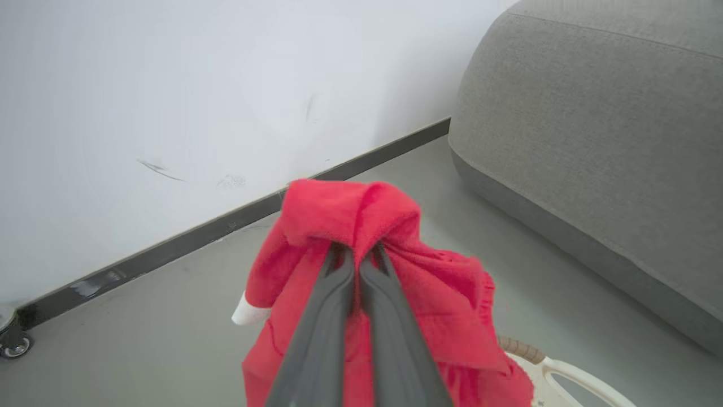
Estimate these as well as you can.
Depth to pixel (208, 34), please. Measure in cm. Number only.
36.7
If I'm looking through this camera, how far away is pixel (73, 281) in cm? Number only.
44.7
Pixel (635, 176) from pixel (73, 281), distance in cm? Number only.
83.9
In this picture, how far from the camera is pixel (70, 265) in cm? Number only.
43.3
